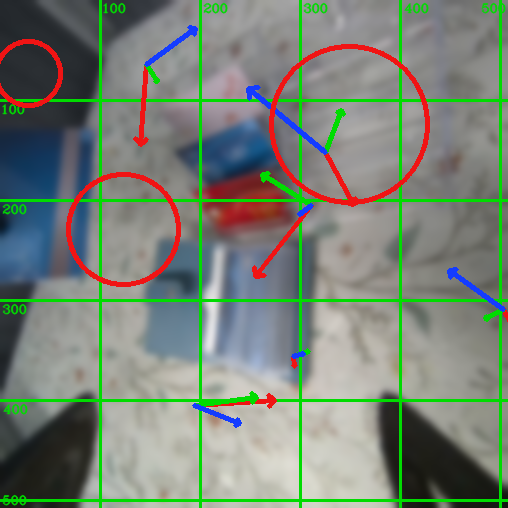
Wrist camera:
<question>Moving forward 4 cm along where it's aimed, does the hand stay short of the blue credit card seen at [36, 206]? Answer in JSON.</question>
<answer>{"value": true}</answer>
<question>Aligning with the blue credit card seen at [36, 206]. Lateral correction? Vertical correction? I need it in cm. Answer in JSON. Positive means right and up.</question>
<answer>{"right_cm": -10.5, "up_cm": 3.8}</answer>
